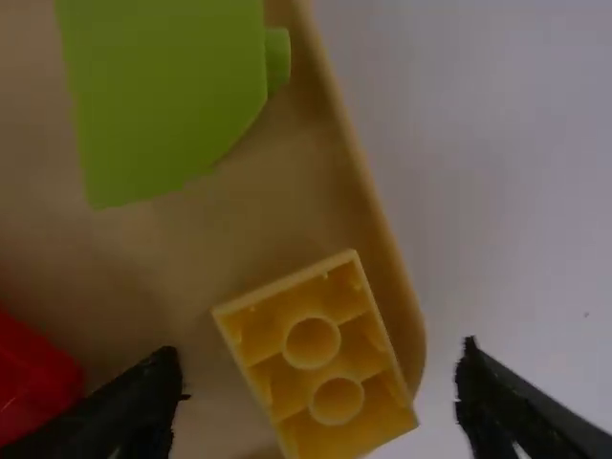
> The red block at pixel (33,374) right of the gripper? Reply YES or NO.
NO.
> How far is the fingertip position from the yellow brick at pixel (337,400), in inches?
I estimate 0.4 in.
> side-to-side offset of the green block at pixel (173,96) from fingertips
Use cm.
2.2 cm left to line up with the green block at pixel (173,96).
